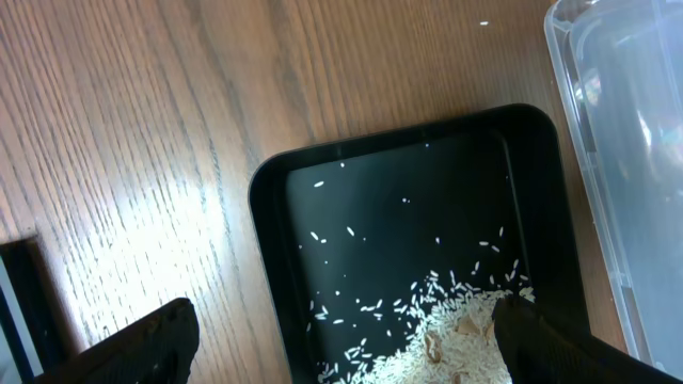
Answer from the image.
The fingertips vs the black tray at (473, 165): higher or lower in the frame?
The fingertips are lower in the frame.
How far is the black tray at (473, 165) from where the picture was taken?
Somewhere near 24.5 cm.
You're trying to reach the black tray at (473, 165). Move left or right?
It's right for the black tray at (473, 165).
